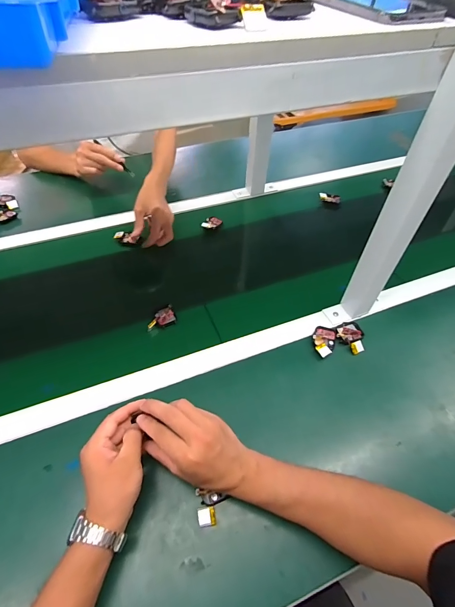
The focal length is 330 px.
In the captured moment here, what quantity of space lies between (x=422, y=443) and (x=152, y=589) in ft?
1.276

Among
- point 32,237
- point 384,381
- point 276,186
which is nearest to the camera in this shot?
point 384,381

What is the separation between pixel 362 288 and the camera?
21.51 inches

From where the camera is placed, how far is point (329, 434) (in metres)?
0.476

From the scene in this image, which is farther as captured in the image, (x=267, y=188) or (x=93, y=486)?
(x=267, y=188)

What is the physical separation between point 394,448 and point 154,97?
0.507 meters

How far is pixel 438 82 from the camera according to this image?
1.131ft

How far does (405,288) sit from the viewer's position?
3.784ft

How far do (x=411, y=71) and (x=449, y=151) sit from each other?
0.324ft

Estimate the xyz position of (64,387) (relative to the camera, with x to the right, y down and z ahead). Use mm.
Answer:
(-276, 142, 550)

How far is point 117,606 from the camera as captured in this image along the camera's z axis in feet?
1.136

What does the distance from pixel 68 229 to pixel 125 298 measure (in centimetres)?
42.8

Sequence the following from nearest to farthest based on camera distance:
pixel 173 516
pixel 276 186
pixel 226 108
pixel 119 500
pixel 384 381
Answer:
pixel 226 108
pixel 119 500
pixel 173 516
pixel 384 381
pixel 276 186

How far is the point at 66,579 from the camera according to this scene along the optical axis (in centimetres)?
31.0

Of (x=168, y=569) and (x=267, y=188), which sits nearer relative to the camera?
(x=168, y=569)

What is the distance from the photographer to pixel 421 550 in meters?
0.320

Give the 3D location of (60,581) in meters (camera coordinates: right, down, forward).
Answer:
(-0.158, 0.263, 0.308)

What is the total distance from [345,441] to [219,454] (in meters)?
0.210

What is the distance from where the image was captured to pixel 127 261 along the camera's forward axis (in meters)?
1.137

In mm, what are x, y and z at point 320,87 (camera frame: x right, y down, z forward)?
(87, -202, 305)

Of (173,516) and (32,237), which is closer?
(173,516)

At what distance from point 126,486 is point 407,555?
0.975ft

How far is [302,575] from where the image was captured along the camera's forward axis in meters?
0.365
